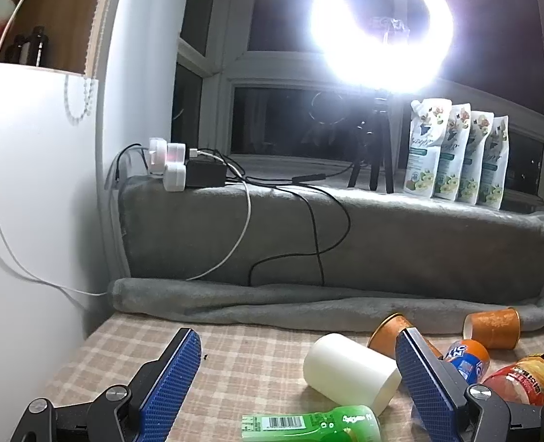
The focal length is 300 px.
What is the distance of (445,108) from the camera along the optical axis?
0.522m

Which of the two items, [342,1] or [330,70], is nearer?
[342,1]

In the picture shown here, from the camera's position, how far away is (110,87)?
45.1 centimetres

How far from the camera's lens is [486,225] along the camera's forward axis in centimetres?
41.5

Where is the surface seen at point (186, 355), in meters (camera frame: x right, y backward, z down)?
(-0.033, -0.101, 0.049)

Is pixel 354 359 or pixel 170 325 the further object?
pixel 170 325

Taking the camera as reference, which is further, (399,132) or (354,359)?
(399,132)

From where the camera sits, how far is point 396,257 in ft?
1.453

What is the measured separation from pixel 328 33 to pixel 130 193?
0.428 m

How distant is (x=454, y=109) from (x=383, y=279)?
1.444ft

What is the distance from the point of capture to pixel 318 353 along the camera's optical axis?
0.296 metres

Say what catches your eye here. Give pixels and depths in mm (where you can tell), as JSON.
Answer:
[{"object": "ring light", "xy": [382, 24]}, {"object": "white cup", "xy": [350, 373], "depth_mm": 263}, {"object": "checked tablecloth", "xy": [230, 366], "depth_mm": 346}, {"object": "white wall", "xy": [16, 241]}]

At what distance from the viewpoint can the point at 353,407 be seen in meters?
0.221

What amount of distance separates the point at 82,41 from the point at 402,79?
55.6cm

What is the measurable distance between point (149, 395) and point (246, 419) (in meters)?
0.178

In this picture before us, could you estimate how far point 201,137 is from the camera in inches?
44.48

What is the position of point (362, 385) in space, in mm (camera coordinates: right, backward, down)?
(85, -248, 157)

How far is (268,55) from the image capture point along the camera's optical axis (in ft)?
3.531
